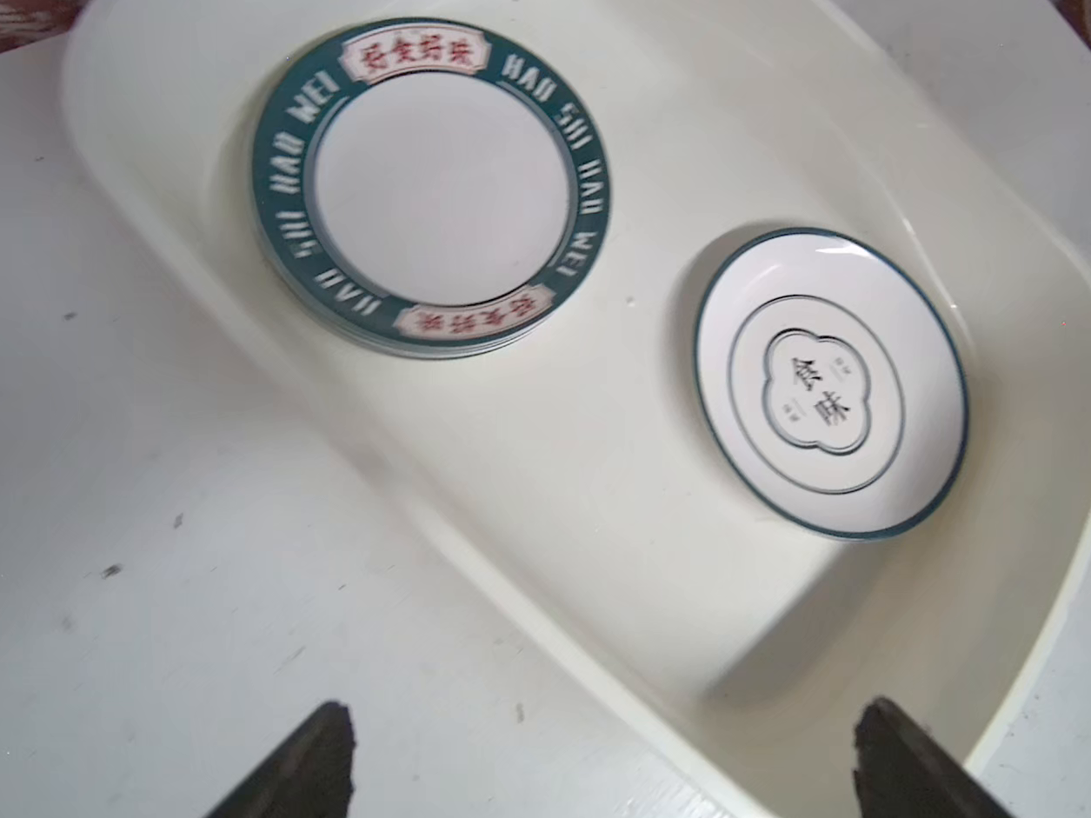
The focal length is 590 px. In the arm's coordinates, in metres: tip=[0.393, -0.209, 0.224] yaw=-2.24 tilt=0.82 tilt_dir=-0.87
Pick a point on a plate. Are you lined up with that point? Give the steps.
Plate: at (829, 377)
Where the gripper would land if lowered straight down: (508, 649)
Error right in the picture ~ 0.188 m
Error up in the picture ~ 0.140 m
Picture right, in the arm's axes = (cos(yaw), sin(yaw)) = (cos(-2.24), sin(-2.24)) = (-0.620, -0.784)
Picture up, in the arm's axes = (-sin(yaw), cos(yaw)) = (0.784, -0.620)
Move = error right * picture right + error up * picture up = 0.188 * (-0.620, -0.784) + 0.140 * (0.784, -0.620) = (-0.007, -0.234) m
Target = tip + move = (0.393, -0.209) + (-0.007, -0.234) = (0.386, -0.443) m
Distance to move = sqrt((-0.007)**2 + (-0.234)**2) = 0.234 m
Lined up (within 0.02 m)? 0.234 >= 0.02, so no
